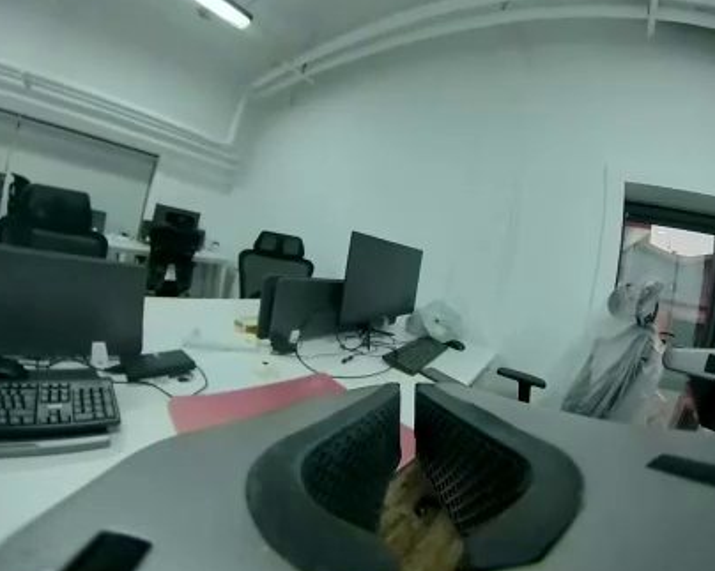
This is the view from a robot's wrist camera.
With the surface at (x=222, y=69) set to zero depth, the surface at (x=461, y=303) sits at -1.02 m.
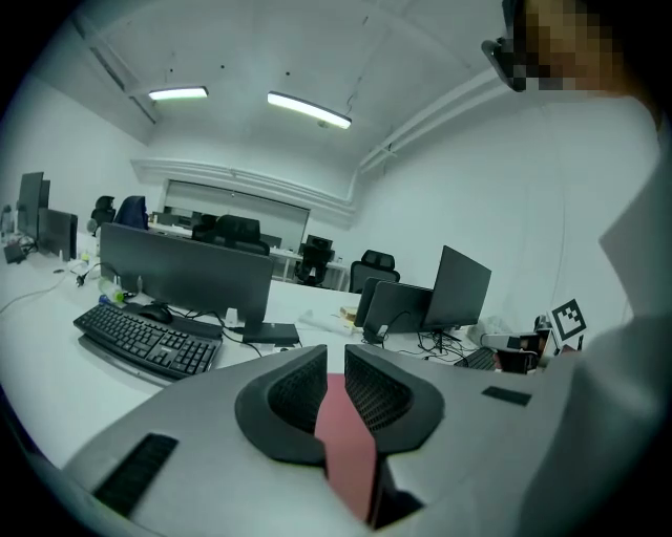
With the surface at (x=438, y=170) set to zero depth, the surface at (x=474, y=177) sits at -0.42 m.
